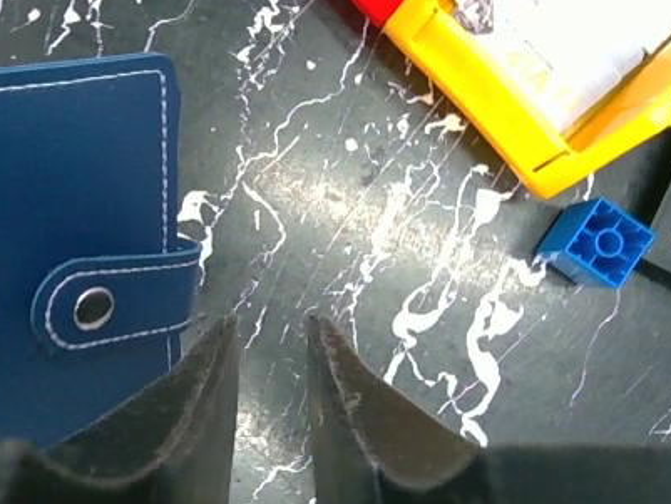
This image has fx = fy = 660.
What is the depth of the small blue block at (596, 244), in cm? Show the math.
Real span ≈ 4.2 cm
Edge pixels: (559, 219), (632, 269)
Span in the image = √((632 − 559)² + (269 − 219)²) = 88 px
Distance = focal length × real span ÷ span in the image = 660 × 4.2 ÷ 88 = 31.5 cm
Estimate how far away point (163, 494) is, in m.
0.07
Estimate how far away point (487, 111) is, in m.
0.32
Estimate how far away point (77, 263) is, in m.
0.14
